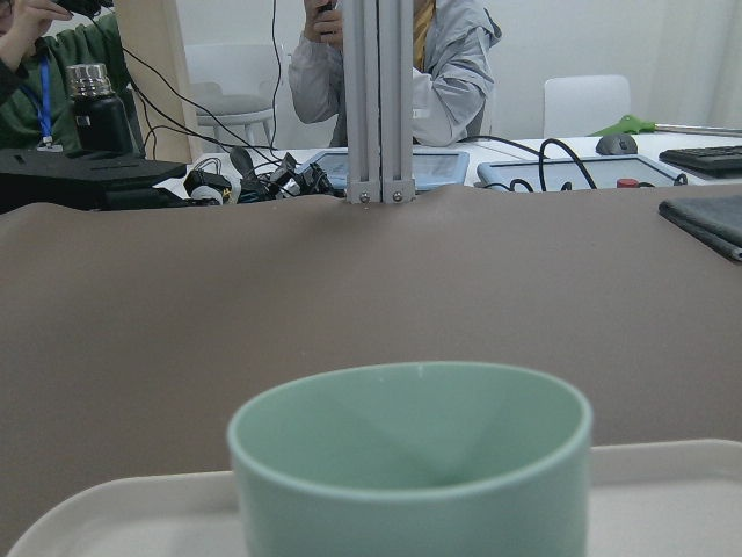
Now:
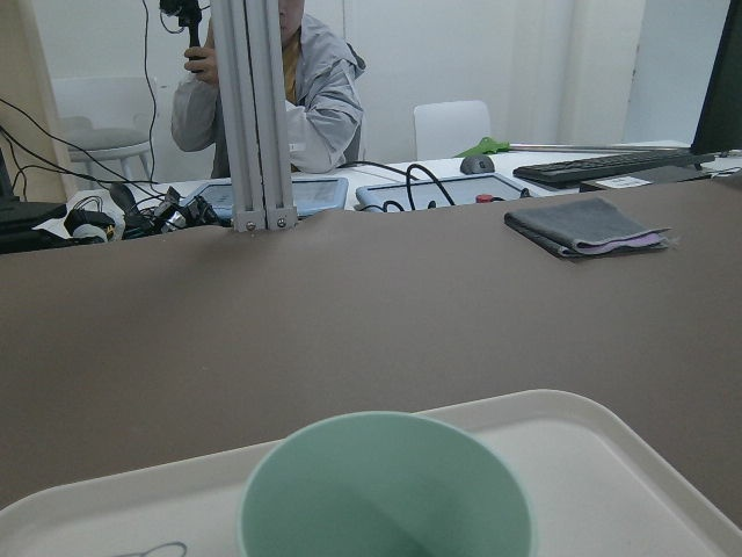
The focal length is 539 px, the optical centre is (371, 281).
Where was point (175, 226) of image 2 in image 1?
[289, 194]
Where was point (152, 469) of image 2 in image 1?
[234, 471]
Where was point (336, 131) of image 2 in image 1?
[462, 103]
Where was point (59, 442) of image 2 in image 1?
[146, 419]
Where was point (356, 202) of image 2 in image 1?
[477, 179]
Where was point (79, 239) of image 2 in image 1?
[196, 200]
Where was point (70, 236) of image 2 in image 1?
[188, 196]
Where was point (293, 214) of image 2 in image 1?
[411, 187]
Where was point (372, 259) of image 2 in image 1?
[497, 244]
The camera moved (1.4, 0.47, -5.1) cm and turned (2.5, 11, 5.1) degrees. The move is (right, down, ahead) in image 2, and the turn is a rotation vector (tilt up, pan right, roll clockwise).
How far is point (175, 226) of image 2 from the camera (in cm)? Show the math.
Match in image 1: (289, 194)
Lens distortion: small
With the camera's turn undone = (289, 194) rotated by (-2.5, -11, -5.1) degrees = (173, 227)
Parallax in x = 173 - 175 = -2 px, too small to triangulate
Depth ≈ 79.5 cm
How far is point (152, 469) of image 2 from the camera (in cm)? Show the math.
Match in image 1: (234, 471)
Lens distortion: small
With the camera's turn undone = (234, 471) rotated by (-2.5, -11, -5.1) degrees = (134, 530)
Parallax in y = 530 - 469 = 61 px
Pixels from centre = 530 - 281 = 249 px
Depth = (focal length × move down - pixels from centre × move ahead) / parallax = (539 × 0.47 - 249 × (-5.1)) / 61 = (253.33 - (-1269.9)) / 61 = 1523.23 / 61 = 25.0 cm
